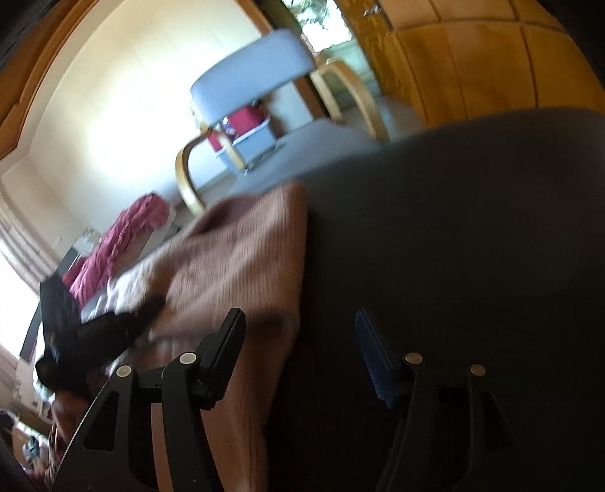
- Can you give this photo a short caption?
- A tilted view past black gripper fingers shows pinkish ribbed fabric lying over the edge of a dark surface in a room.
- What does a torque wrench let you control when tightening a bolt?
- How much torque is applied
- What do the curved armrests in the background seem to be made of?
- They seem to be made of light-coloured wood.
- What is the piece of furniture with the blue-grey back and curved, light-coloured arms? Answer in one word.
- Chair
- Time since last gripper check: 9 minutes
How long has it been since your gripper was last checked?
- It has been 9 minutes since my gripper was last checked.
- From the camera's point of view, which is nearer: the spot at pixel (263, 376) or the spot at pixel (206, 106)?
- the spot at pixel (263, 376)
